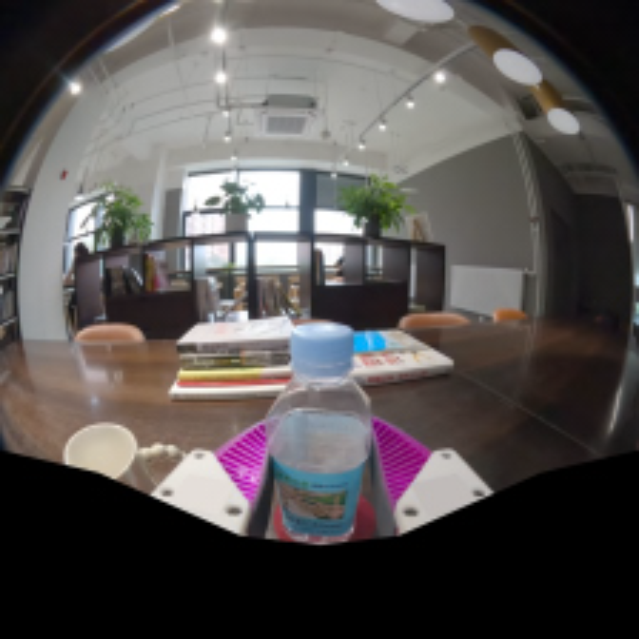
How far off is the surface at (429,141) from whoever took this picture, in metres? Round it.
3.81 metres.
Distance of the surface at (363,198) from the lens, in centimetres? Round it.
164 centimetres.
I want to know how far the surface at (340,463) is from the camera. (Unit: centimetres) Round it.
11 centimetres.
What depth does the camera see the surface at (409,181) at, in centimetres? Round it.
482 centimetres.
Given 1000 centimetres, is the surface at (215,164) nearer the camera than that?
Yes.
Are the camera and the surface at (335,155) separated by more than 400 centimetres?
Yes.
